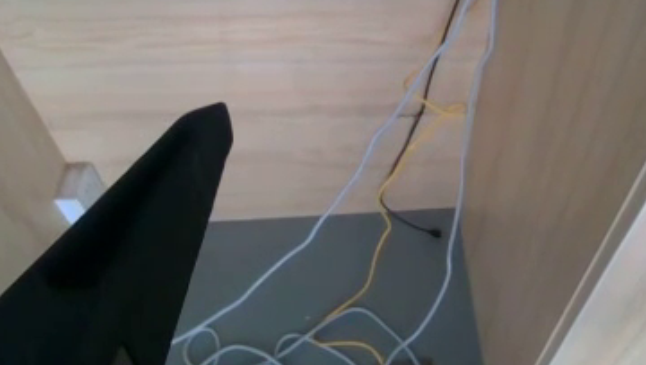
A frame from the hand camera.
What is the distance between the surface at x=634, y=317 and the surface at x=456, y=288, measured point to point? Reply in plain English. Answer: The vector from the surface at x=634, y=317 to the surface at x=456, y=288 has a length of 22.6 inches.
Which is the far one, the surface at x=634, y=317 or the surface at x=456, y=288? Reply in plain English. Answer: In terms of distance to the camera, between the surface at x=634, y=317 and the surface at x=456, y=288 the larger belongs to the surface at x=456, y=288.
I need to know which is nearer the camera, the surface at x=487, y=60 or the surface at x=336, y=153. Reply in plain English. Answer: Comparing the surface at x=487, y=60 and the surface at x=336, y=153, the smaller distance from the camera belongs to the surface at x=487, y=60.
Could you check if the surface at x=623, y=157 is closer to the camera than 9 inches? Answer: nope
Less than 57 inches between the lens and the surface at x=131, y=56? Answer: yep
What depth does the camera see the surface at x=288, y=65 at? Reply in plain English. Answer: From where the picture was taken, the surface at x=288, y=65 is about 38.5 inches away.
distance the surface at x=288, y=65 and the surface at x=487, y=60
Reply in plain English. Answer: distance from the surface at x=288, y=65 to the surface at x=487, y=60 is roughly 12.5 inches
